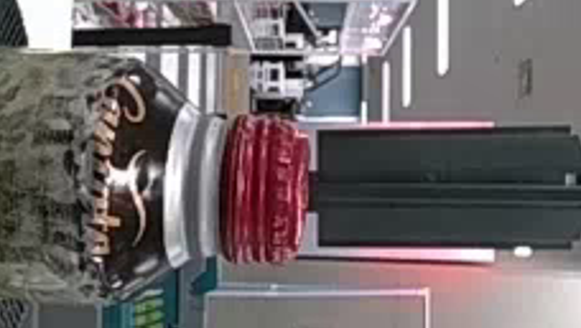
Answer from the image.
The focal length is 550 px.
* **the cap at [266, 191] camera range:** 0.4 feet
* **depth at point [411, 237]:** 5.3 feet
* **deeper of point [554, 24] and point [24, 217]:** Point [554, 24]
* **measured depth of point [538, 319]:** 7.3 feet
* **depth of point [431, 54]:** 21.0 feet
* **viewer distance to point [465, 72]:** 17.7 feet
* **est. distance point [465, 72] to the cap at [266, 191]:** 18.2 feet
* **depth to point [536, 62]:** 13.1 feet
